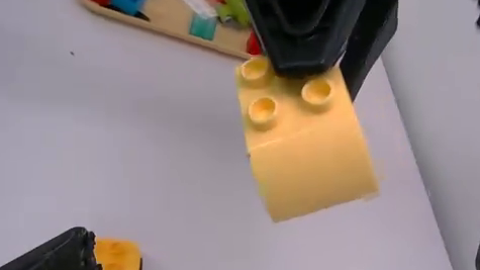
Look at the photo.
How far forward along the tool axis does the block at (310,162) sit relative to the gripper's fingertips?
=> 0.018m.
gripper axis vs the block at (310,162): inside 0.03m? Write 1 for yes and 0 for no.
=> 1
